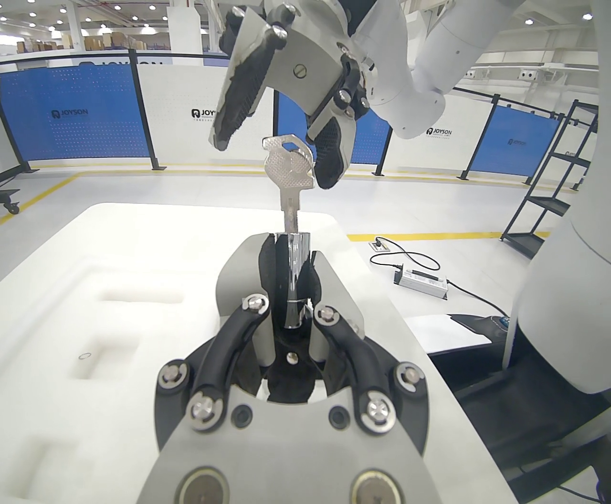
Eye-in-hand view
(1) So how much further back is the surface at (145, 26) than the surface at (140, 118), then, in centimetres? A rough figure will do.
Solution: 88 centimeters.
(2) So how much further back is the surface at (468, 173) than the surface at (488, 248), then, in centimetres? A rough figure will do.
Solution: 165 centimeters.
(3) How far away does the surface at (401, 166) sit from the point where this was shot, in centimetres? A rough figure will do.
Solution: 323 centimeters.
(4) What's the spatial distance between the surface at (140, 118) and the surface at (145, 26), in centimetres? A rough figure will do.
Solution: 239 centimeters.
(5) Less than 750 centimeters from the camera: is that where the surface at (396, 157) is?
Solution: Yes.
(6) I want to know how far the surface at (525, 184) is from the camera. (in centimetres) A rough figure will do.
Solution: 339 centimeters.
